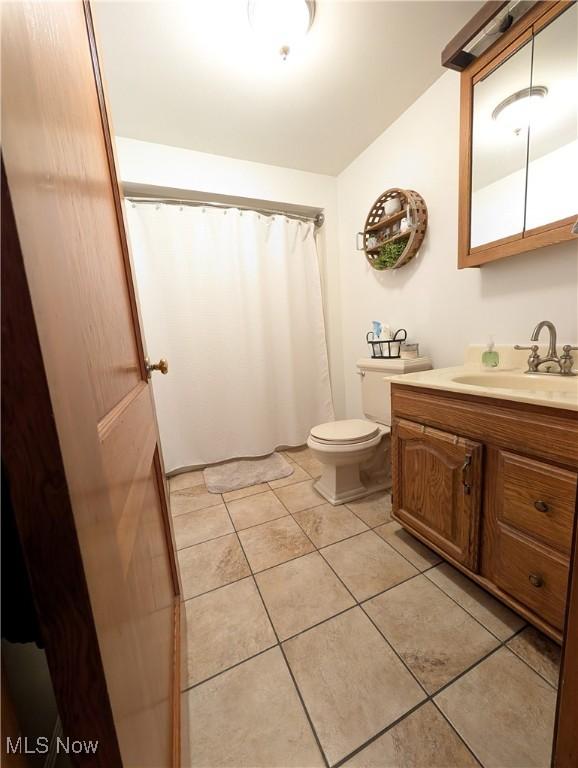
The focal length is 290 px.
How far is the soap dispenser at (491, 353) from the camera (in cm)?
139.9
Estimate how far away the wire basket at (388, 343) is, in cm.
197.0
